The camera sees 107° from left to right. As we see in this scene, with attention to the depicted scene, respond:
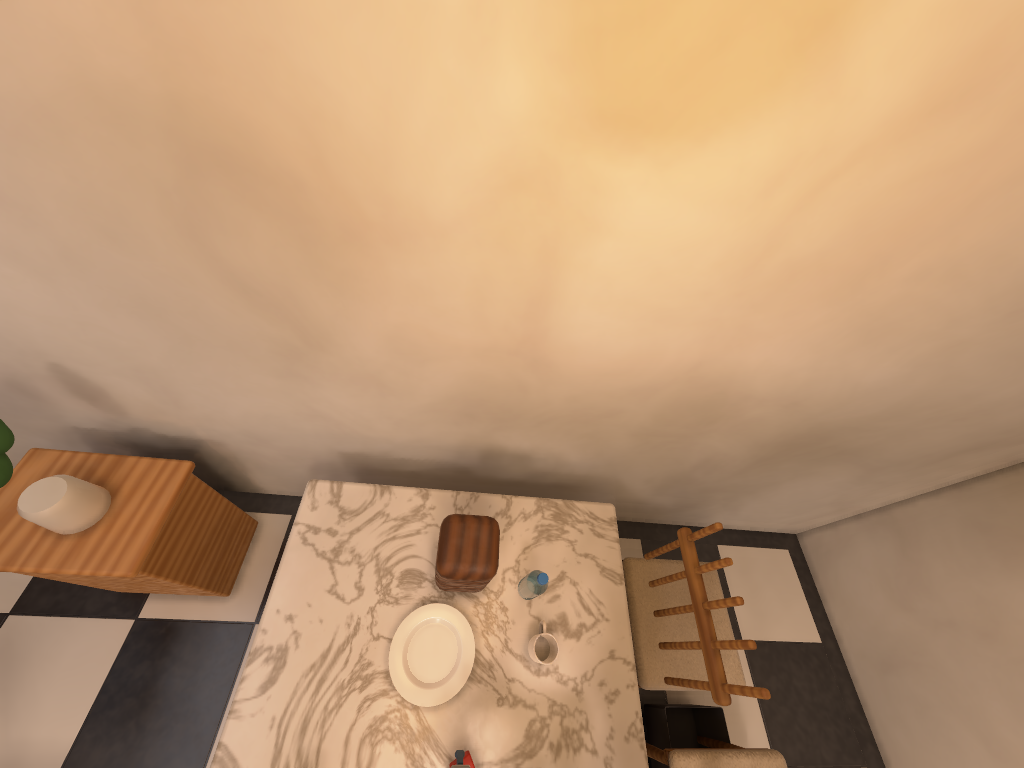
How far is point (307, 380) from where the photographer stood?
1.199 m

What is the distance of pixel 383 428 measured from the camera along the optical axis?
1.449 metres

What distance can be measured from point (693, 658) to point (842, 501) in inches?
46.60

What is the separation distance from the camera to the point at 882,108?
0.573 meters

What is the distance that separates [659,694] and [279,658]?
1.771 meters

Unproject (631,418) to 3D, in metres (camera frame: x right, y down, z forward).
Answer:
(0.419, 0.121, 1.342)

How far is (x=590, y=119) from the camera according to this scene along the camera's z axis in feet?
1.951

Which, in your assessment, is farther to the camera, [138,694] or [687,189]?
[138,694]

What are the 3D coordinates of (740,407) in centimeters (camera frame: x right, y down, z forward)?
(75.6, 7.8, 126.6)

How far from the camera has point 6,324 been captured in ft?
3.340

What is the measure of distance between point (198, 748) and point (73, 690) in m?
0.577

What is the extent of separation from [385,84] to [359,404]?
0.965 m

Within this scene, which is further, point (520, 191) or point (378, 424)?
point (378, 424)

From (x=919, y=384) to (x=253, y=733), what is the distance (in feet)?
6.958

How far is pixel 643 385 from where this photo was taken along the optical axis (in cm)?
117.6

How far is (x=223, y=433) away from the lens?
151.6cm

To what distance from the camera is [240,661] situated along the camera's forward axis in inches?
67.00

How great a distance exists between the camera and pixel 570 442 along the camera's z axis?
1.507m

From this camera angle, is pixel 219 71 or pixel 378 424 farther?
pixel 378 424

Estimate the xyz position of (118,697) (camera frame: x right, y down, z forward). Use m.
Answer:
(-1.621, 1.291, 1.575)

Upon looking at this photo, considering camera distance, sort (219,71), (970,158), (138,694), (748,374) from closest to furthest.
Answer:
1. (219,71)
2. (970,158)
3. (748,374)
4. (138,694)

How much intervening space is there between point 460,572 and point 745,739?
1924mm

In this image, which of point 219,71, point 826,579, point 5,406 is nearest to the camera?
point 219,71
